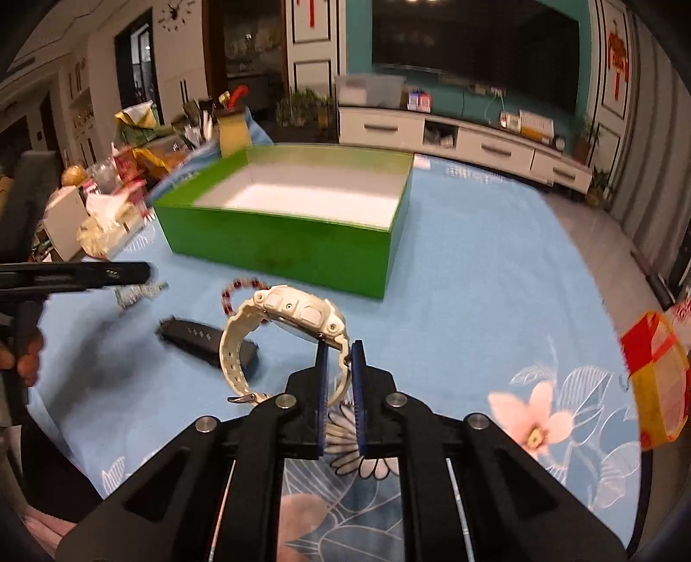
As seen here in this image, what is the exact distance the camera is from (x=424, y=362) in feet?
0.622

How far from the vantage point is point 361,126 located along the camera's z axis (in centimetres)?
164.8

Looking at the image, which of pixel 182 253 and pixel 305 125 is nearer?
pixel 182 253

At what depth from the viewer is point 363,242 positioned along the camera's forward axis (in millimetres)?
198

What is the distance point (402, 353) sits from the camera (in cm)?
19.7

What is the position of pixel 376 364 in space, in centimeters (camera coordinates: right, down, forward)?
(2.6, 6.2, 19.1)

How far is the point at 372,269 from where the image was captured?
0.699 feet

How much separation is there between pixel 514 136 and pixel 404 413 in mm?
2033

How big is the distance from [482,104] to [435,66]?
45.9cm

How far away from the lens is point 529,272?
262 millimetres

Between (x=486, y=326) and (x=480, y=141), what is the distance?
182.0 centimetres

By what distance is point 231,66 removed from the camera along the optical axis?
2.620 m

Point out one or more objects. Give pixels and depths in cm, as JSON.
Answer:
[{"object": "blue tablecloth", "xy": [475, 280], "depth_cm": 25.3}, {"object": "green box", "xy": [298, 250], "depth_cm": 22.4}, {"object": "white watch", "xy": [284, 322], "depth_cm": 12.0}]

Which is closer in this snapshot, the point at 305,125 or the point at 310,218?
the point at 310,218

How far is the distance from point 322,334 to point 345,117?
1921mm

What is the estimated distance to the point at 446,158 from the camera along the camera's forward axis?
169.1 centimetres

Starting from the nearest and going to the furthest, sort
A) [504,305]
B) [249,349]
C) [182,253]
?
1. [249,349]
2. [504,305]
3. [182,253]

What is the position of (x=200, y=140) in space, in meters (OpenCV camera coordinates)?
(-0.320, -0.318, 0.480)
